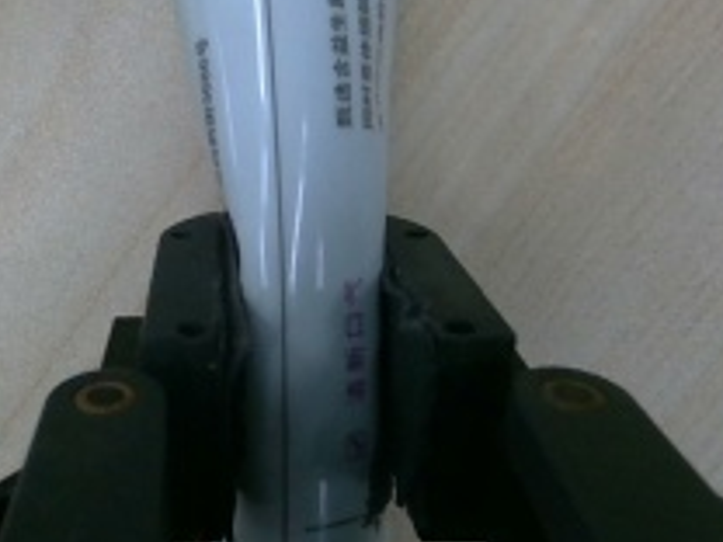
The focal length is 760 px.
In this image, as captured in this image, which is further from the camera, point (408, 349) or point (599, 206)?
point (599, 206)

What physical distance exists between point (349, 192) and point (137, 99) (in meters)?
0.04

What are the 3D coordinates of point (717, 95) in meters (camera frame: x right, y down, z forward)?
(0.051, -0.026, 0.118)

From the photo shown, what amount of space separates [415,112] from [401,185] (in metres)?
0.01

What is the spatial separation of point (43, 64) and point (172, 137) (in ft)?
0.07

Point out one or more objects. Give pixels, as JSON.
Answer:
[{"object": "tube", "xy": [286, 64]}]

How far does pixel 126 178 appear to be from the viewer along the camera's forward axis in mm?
112

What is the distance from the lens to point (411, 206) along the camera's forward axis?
116 millimetres

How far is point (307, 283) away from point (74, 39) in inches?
2.24

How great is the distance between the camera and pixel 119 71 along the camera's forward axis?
0.11 meters

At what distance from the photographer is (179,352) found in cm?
7.2

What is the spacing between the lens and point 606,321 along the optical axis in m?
0.12

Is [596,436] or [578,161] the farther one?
[578,161]

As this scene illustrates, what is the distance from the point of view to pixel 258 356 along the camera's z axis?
0.09 metres

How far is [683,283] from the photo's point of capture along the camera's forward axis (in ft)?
0.40

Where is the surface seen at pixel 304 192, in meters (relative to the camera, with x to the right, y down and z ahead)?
(-0.007, -0.009, 0.085)

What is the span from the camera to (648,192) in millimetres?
119
